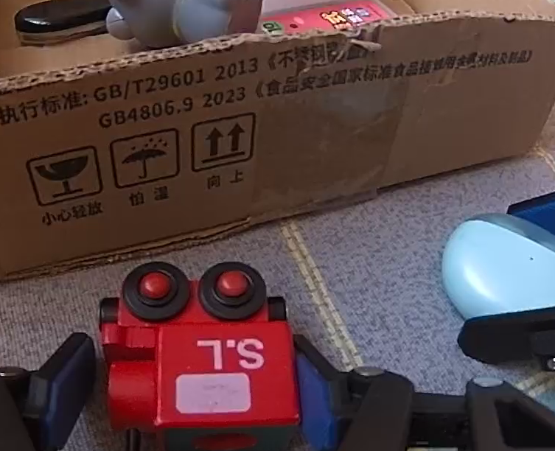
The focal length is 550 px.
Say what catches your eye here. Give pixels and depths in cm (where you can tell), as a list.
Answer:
- pink pack (328,20)
- red toy train block (203,371): 12.7 cm
- cardboard box (265,135): 16.7 cm
- case (512,273): 17.5 cm

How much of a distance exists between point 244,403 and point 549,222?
137 millimetres

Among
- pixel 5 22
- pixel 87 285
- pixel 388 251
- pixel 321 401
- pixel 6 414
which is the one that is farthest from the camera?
pixel 5 22

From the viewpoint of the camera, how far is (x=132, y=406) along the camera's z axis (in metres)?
0.124

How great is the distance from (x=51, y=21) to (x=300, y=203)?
0.485 ft

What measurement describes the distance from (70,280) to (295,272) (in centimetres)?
7.6

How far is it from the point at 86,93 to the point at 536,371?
0.551 ft

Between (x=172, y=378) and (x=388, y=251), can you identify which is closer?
(x=172, y=378)

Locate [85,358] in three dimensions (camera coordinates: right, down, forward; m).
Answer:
(-0.046, 0.033, 0.126)

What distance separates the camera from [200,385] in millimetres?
125

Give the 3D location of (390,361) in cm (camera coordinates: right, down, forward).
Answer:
(3.7, 4.3, 17.0)

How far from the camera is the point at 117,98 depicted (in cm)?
13.4

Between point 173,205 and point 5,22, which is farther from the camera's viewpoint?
point 5,22

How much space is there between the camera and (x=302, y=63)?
0.500 feet

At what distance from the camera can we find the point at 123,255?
0.180 metres

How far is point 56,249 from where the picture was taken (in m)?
0.166

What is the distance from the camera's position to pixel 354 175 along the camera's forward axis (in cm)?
20.0

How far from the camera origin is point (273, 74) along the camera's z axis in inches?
5.95
